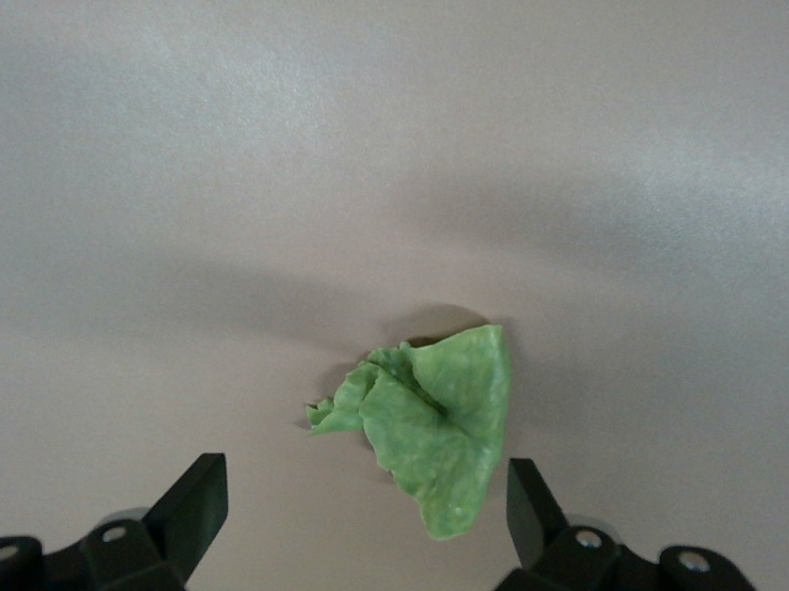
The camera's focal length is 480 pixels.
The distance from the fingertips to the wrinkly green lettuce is 3.5 in.
